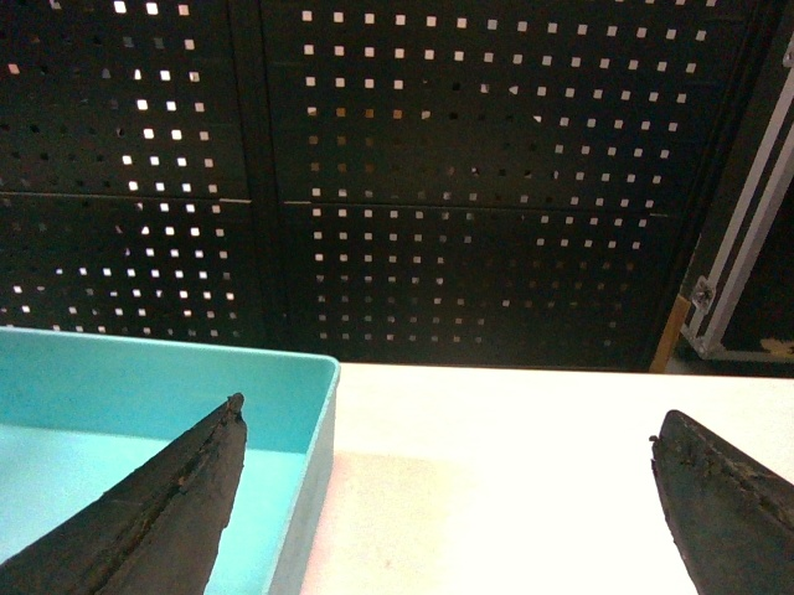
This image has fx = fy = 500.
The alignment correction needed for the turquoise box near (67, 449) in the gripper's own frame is 29.6 cm to the left and 23.9 cm down.
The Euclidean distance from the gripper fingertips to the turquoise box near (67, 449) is 43.7 cm.
